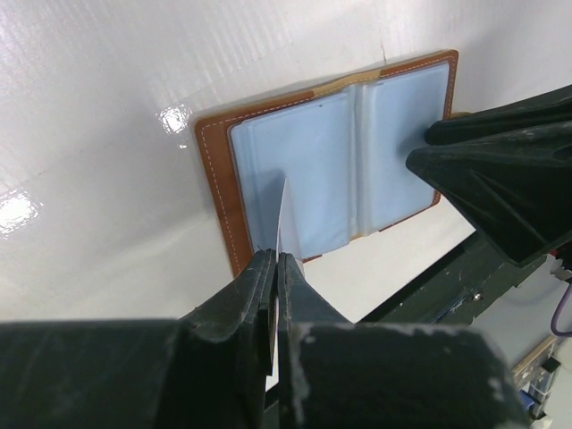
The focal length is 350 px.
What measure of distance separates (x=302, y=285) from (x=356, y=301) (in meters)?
0.18

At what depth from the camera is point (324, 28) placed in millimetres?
158

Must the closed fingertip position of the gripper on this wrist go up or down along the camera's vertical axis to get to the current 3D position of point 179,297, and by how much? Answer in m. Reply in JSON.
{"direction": "down", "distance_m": 0.026}

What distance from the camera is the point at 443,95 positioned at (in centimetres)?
20.8

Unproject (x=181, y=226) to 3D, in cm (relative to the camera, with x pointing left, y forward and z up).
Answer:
(5.2, 16.8, -0.4)

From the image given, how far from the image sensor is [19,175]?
0.13 m

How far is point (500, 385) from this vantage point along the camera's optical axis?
3.1 centimetres

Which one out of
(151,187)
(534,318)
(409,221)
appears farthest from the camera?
(534,318)

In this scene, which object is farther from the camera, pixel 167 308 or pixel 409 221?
pixel 409 221

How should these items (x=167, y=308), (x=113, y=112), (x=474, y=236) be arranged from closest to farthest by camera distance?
(x=113, y=112)
(x=167, y=308)
(x=474, y=236)

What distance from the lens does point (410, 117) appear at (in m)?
0.20

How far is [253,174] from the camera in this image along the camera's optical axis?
16.8 centimetres

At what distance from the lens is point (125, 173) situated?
0.474ft

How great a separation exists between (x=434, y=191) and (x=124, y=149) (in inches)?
7.95

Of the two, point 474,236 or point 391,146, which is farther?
point 474,236

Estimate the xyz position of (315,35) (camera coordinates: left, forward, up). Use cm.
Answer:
(-1.1, 15.8, 8.3)

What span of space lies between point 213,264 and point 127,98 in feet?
0.30

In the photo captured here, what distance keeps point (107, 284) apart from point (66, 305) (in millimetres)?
19

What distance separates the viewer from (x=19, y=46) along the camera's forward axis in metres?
0.11

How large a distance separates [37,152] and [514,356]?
693 mm

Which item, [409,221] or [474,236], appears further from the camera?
[474,236]

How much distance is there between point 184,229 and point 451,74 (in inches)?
7.01

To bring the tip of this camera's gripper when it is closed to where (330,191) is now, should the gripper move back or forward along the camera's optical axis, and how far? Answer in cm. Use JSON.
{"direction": "forward", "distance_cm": 4.6}

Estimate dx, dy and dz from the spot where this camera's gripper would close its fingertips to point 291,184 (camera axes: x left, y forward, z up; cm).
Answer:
(-0.6, 3.1, 3.3)

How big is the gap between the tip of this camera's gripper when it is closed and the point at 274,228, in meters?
0.04

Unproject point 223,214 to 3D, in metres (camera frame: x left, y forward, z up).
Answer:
(0.033, 0.174, 0.002)

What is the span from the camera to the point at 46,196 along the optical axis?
0.13 m
